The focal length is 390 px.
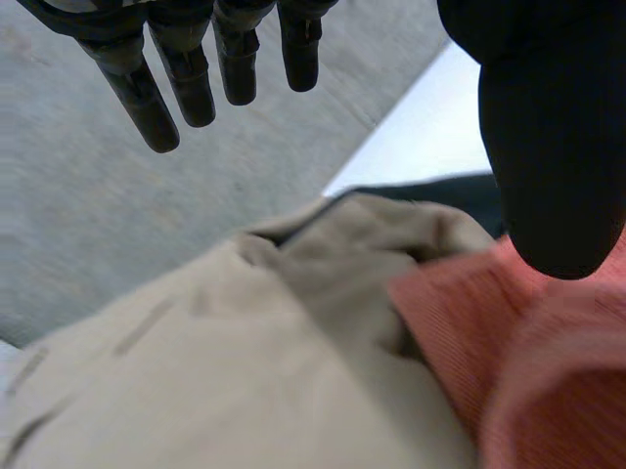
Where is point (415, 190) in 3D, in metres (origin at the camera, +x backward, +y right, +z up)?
(-0.261, 0.069, 0.033)

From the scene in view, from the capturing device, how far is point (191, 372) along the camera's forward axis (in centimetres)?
16.6

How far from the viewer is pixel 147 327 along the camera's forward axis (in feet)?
0.728

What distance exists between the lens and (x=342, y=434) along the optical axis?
123 mm

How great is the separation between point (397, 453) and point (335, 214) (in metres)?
0.144

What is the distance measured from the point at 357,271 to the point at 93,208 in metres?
0.467

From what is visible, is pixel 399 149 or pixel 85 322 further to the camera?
pixel 399 149

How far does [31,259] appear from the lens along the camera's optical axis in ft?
1.656

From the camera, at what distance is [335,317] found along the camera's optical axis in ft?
0.498

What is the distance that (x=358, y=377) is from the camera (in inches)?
5.13

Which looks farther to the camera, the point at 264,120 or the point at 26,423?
the point at 264,120

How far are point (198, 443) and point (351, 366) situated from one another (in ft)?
0.227

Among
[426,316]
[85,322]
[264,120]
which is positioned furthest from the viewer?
[264,120]

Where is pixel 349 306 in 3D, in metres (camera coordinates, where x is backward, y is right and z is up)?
(-0.154, 0.014, -0.027)

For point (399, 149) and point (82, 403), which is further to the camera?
point (399, 149)

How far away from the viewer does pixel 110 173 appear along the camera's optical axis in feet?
1.669

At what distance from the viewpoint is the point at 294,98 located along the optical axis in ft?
1.818

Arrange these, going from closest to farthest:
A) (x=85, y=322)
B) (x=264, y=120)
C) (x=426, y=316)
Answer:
(x=426, y=316) → (x=85, y=322) → (x=264, y=120)

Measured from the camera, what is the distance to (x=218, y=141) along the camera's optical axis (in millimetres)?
538

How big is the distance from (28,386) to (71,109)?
1.132 ft

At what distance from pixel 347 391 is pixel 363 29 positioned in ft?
1.846

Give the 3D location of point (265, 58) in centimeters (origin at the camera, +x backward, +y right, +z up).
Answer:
(-53.1, -6.7, 25.0)

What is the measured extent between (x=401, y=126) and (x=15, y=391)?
49.4cm
